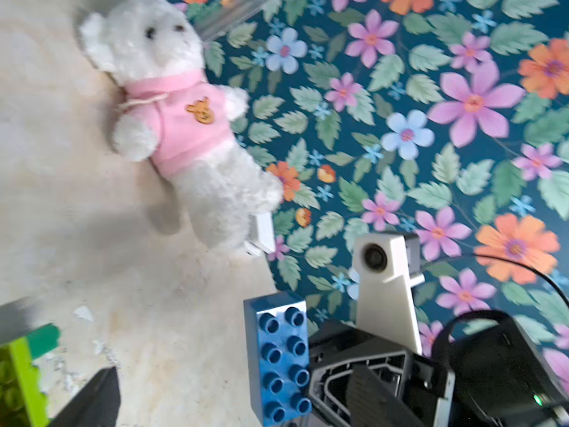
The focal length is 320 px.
Which wording, farther from or closer to, turns 'the blue brick at (273, 313) is ___ the lens than the orange bear-face badge' into an incorrect statement? Answer: Farther from.
If this picture were rotated 90 degrees counterclockwise, which of the orange bear-face badge or the blue brick at (273, 313) would be further left? Answer: The orange bear-face badge.
If this image loads line by line from the bottom up, which of the orange bear-face badge or the blue brick at (273, 313) appears on screen first? Answer: The blue brick.
